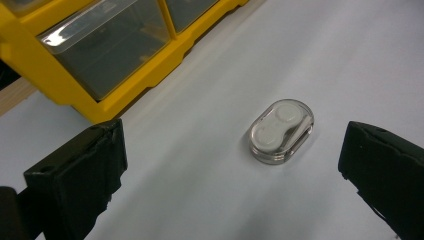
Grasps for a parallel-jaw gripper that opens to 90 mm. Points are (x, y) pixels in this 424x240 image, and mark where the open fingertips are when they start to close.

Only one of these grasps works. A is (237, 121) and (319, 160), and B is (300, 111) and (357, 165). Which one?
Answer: A

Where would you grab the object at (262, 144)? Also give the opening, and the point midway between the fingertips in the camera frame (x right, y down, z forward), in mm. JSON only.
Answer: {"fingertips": [[252, 115], [311, 155]], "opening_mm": 64, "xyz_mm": [61, 12, 197]}

